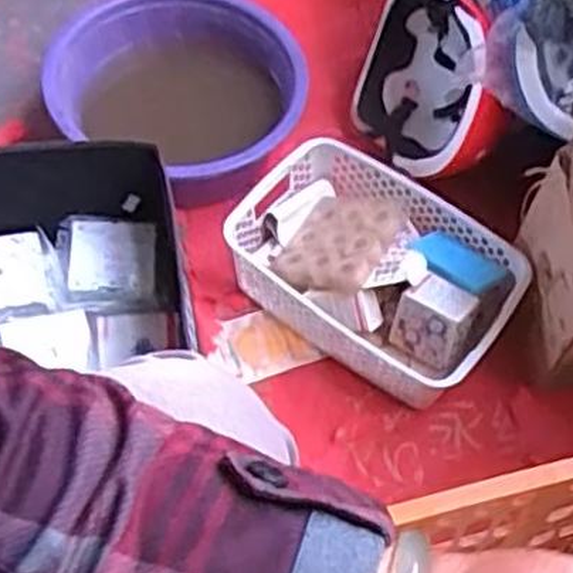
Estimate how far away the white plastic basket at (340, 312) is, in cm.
94.7
